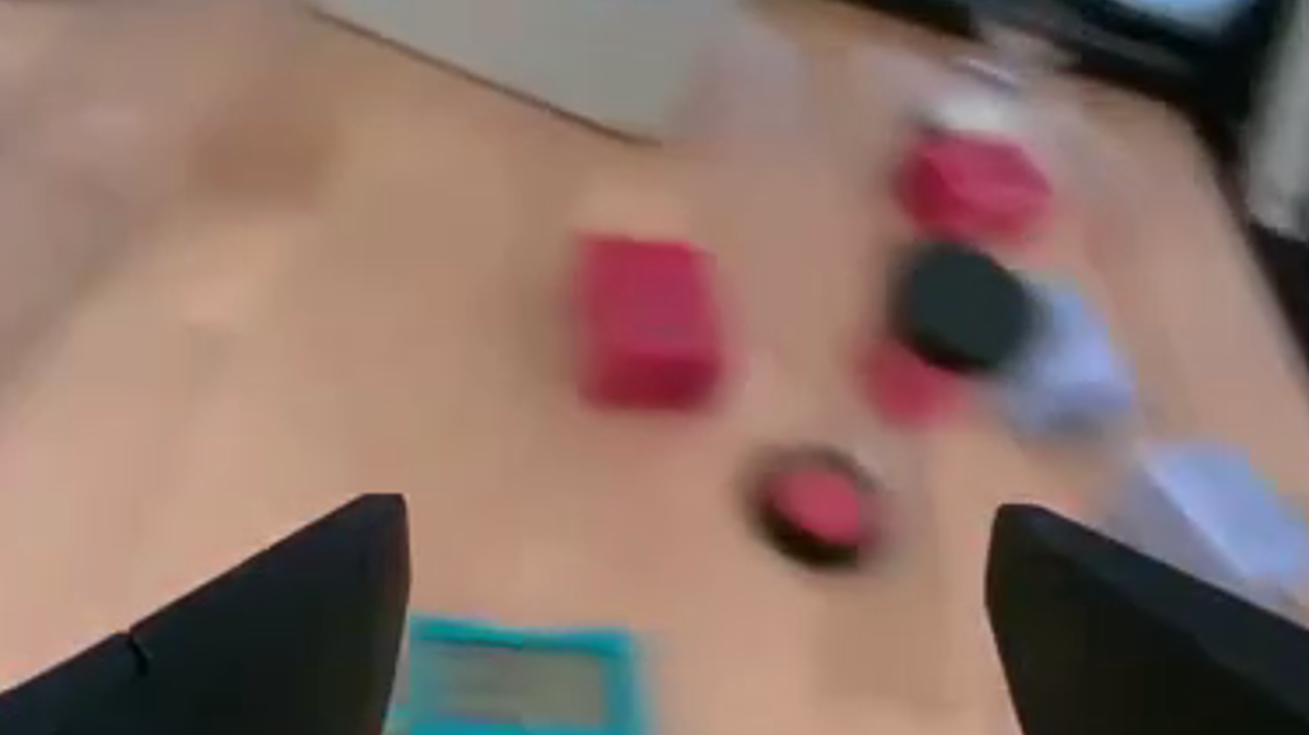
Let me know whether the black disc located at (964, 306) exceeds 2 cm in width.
Yes.
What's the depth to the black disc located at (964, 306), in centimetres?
29.1 cm from the camera.
